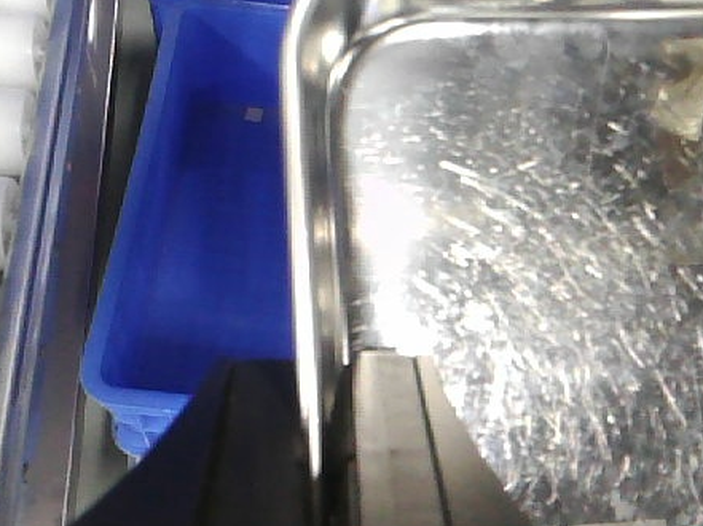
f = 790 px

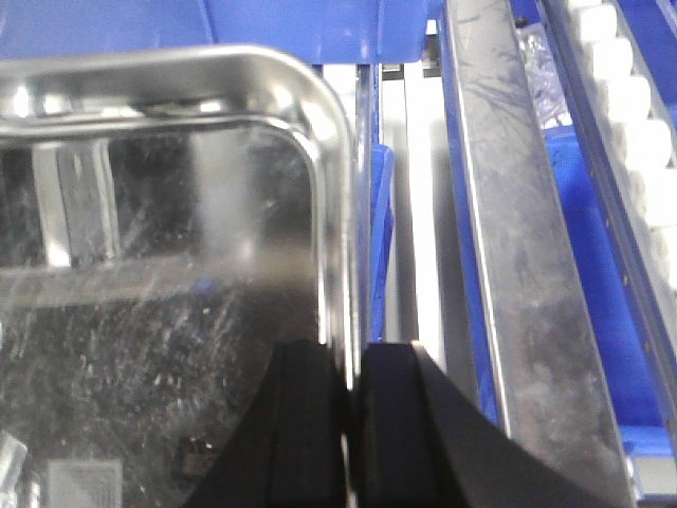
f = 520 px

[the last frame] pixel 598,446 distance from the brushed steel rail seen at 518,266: 7.3 cm
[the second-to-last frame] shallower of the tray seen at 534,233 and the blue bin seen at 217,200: the tray
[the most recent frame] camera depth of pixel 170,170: 21.5 cm
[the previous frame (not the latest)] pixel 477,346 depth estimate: 14.7 cm
